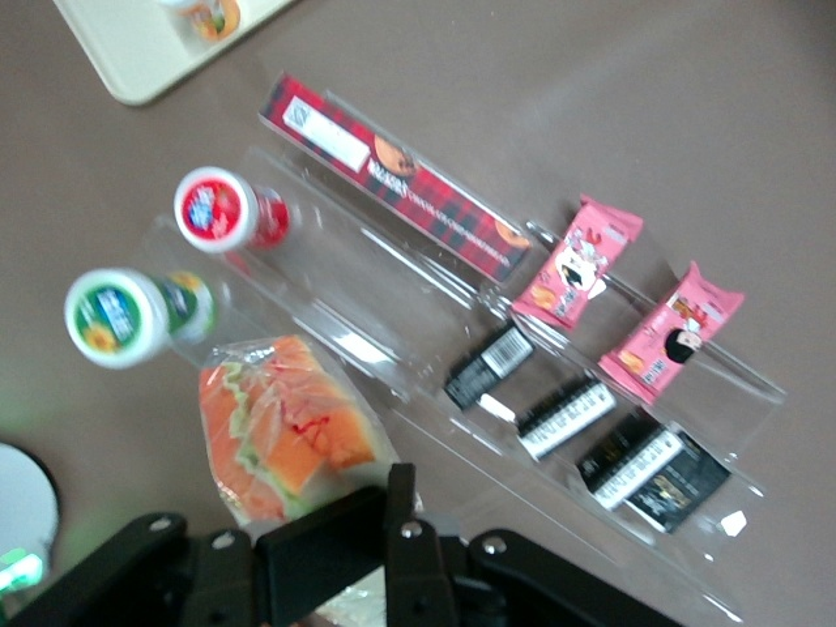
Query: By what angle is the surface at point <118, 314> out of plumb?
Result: approximately 88°
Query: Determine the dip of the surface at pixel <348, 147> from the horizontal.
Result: approximately 2°
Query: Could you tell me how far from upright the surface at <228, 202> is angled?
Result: approximately 86°
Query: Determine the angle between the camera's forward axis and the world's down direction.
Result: approximately 7°
